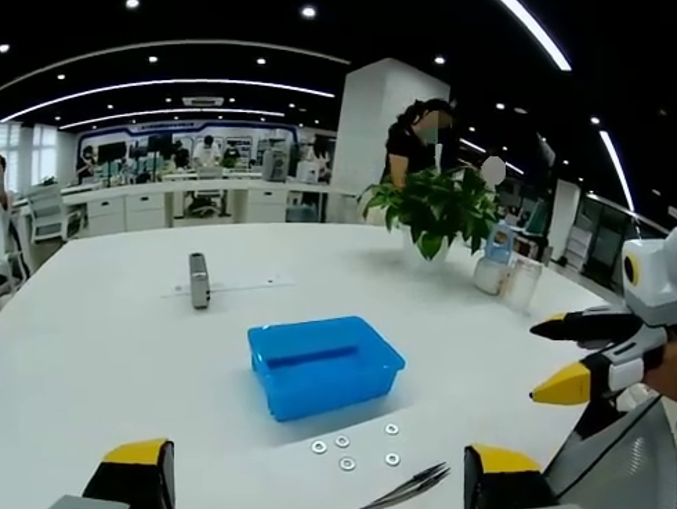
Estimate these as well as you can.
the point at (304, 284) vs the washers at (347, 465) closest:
the washers at (347, 465)
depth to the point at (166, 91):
4.00 m
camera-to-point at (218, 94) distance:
4.53 m
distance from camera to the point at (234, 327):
0.43 m
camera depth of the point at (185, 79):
3.51 m
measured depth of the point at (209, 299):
0.47 m
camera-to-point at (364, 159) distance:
3.21 m
